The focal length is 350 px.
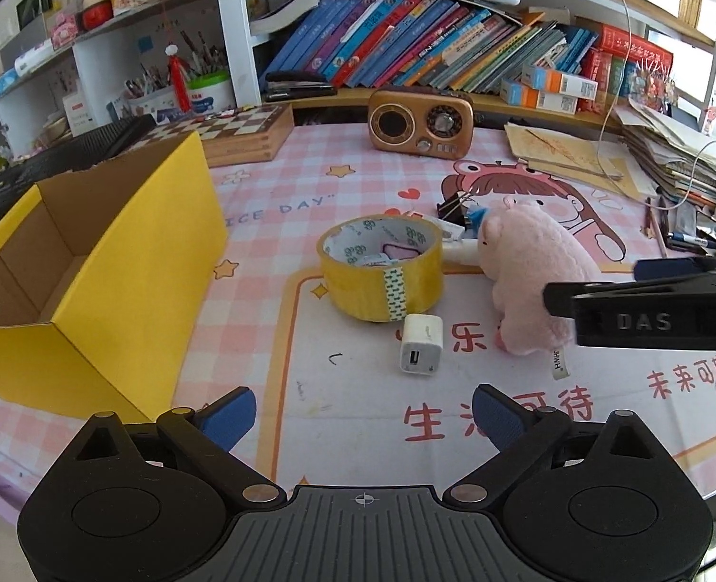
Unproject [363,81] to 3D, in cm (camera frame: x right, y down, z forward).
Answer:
(0.9, -38.7, 57.2)

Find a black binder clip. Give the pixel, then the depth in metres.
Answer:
[453,208], 0.329 metres

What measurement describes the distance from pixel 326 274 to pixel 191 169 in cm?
14.5

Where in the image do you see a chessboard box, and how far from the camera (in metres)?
(242, 132), 0.436 metres

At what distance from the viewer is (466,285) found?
279 mm

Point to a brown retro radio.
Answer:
(420, 123)

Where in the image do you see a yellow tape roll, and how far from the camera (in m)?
[382,268], 0.216 m

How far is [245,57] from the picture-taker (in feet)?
1.53

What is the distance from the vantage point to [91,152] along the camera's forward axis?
1.612 feet

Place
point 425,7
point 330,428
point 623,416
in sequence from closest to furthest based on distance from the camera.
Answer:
point 623,416 < point 330,428 < point 425,7

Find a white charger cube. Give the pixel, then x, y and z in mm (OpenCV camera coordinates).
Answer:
(420, 351), at (38, 37, 211)

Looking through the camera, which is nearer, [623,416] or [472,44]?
[623,416]

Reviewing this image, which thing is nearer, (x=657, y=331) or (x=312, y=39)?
(x=657, y=331)

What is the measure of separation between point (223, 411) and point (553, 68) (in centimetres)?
73.5

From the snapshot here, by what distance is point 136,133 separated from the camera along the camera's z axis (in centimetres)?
52.6

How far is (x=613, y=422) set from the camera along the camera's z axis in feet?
0.24

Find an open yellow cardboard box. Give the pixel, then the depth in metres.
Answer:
[104, 270], 0.155 metres

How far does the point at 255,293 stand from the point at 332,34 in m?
0.51

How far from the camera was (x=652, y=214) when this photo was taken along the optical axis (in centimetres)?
35.5

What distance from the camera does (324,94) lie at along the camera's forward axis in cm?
55.3

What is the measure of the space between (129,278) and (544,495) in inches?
8.56

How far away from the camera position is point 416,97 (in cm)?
39.2

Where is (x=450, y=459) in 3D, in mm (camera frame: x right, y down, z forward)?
(54, 98, 186)
